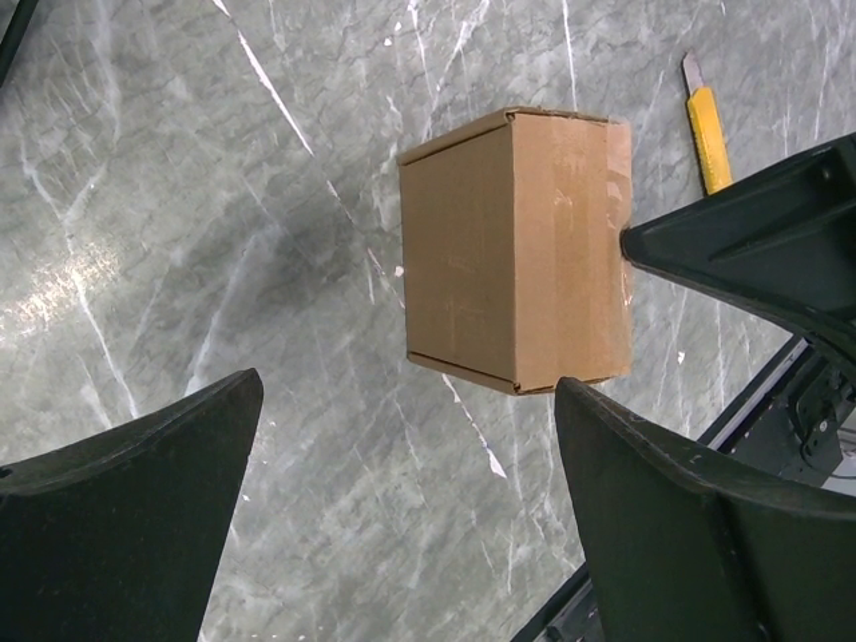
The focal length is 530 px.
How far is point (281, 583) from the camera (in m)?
0.279
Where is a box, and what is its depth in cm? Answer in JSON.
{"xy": [515, 248], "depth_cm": 20.1}
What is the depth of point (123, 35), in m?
0.224
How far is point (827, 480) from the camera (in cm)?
51.0
